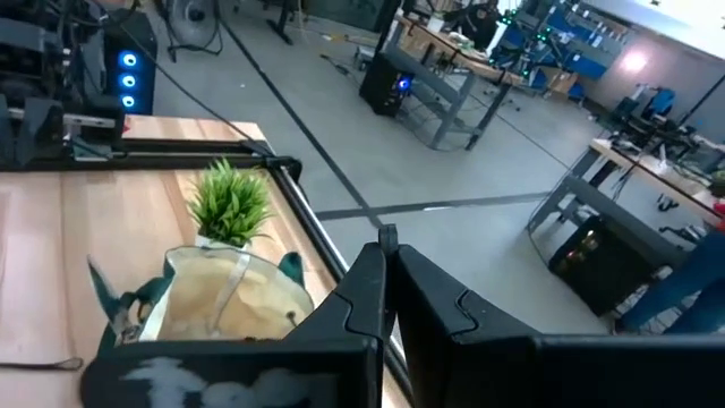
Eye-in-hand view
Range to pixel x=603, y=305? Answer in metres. Around 2.288m.
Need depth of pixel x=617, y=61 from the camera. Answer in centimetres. Depth: 516.3cm.
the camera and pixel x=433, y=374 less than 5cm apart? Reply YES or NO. NO
